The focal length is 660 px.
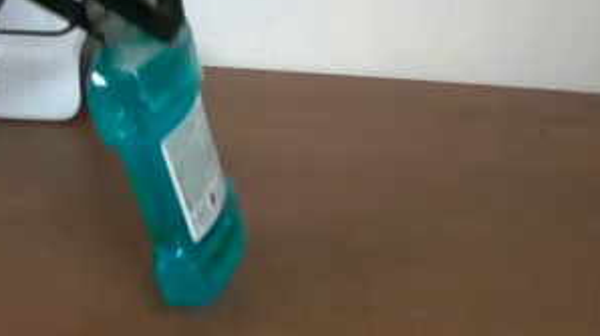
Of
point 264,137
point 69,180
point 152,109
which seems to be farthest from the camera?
point 264,137

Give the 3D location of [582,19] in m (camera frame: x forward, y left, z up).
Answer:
(0.578, -0.257, 0.135)

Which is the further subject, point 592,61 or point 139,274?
point 592,61

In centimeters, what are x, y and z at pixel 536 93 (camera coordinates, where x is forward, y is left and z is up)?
(60.3, -22.3, 7.0)

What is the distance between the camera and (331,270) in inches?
14.91

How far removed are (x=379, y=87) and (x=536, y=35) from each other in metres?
0.152

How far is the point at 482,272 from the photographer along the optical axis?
38.0 cm

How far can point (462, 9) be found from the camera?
585mm

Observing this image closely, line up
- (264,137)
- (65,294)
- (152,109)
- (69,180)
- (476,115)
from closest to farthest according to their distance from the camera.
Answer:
(152,109), (65,294), (69,180), (264,137), (476,115)

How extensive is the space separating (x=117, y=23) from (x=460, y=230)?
247mm

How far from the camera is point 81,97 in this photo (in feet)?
1.707

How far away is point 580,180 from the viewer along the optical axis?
474 mm

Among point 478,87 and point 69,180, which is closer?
point 69,180

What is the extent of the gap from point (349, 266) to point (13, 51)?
1.017ft

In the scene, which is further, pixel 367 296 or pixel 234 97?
pixel 234 97

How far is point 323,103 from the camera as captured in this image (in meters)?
0.569

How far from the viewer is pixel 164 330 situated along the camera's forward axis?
33.6cm

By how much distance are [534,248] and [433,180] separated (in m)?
0.093

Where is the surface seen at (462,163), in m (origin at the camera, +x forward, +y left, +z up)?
(0.489, -0.123, 0.003)

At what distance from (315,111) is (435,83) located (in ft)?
0.439

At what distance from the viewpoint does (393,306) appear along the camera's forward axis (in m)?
0.355

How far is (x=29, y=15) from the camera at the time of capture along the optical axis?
530 millimetres

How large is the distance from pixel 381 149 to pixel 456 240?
120mm
